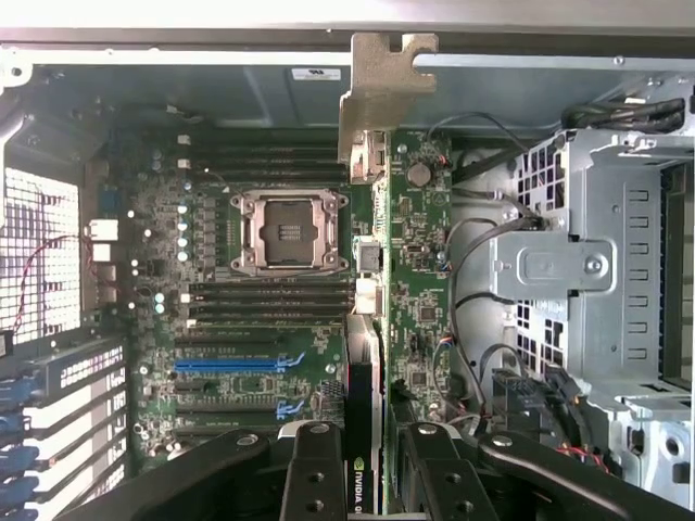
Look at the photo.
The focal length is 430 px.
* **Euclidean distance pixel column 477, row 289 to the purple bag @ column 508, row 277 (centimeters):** can't see any purple bag
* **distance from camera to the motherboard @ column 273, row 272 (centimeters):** 37.4
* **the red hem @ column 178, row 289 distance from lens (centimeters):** not in frame
